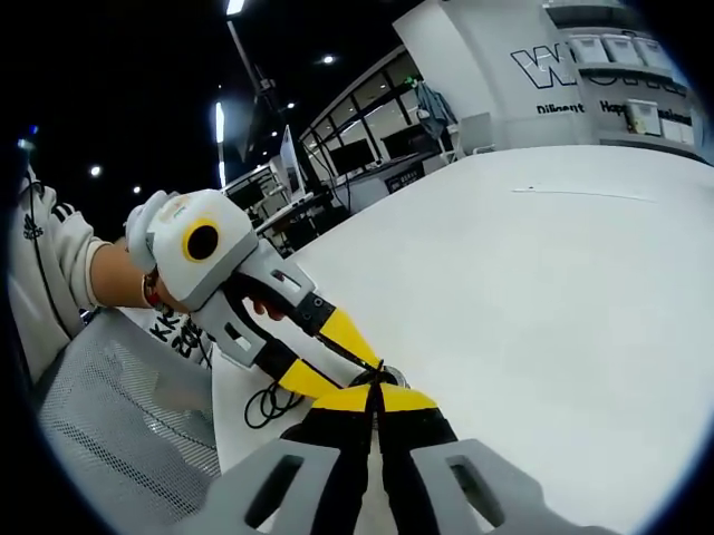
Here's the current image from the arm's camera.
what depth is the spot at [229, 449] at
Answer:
roughly 13.9 centimeters
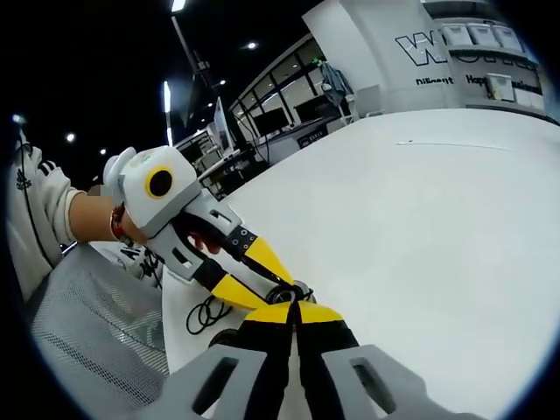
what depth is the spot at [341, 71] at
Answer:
roughly 177.1 centimeters
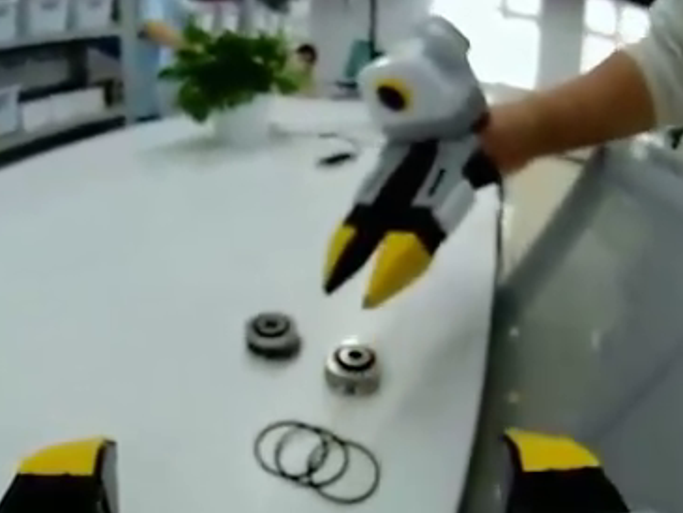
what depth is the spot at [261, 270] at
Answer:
roughly 40.3 centimeters
